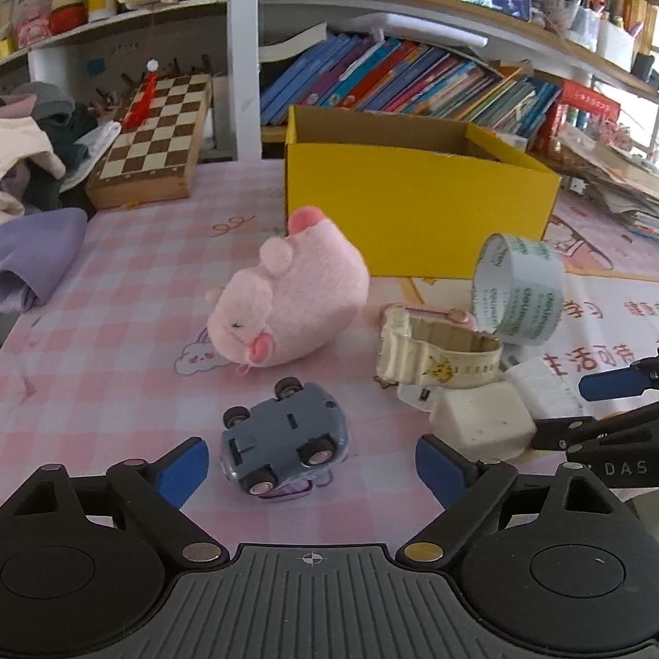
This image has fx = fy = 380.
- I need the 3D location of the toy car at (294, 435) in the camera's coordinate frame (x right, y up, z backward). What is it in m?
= (-0.009, -0.037, -0.162)
